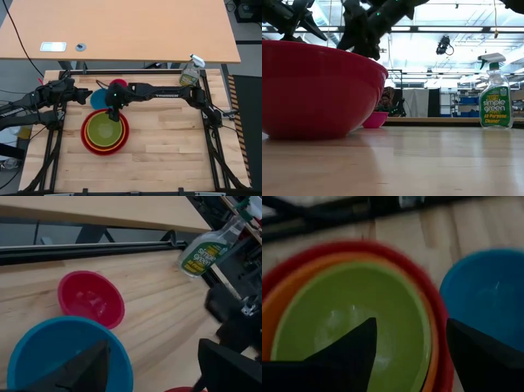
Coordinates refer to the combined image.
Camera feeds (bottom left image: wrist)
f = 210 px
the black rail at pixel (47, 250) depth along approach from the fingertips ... 30.7 cm
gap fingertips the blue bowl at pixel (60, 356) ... 23.3 cm
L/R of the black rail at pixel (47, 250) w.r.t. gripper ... left
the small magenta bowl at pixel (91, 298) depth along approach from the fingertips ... 26.8 cm
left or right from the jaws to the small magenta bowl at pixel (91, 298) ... left
